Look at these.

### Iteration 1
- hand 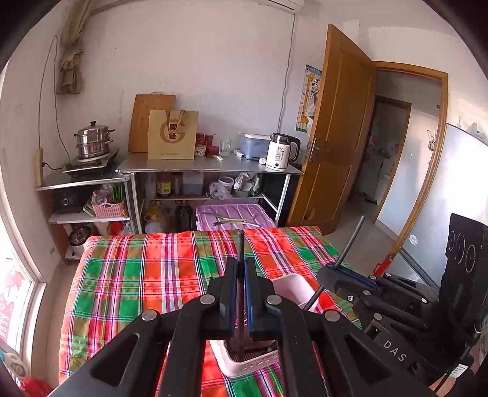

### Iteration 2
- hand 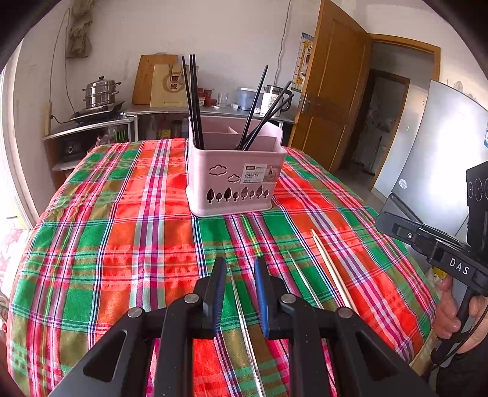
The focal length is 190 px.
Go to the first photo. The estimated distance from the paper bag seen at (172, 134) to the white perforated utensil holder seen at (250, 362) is 116 centimeters.
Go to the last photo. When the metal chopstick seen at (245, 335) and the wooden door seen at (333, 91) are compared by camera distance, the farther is the wooden door.
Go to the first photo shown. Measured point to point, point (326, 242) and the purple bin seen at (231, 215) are 86 centimeters apart.
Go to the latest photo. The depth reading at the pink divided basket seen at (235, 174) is 27 centimeters.
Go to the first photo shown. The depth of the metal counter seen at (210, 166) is 108 centimeters.
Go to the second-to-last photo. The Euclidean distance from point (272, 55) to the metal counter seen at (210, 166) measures 112 centimeters.
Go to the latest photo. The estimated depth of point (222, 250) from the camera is 24 centimeters.
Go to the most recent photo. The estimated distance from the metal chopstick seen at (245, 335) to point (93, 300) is 17 centimeters.
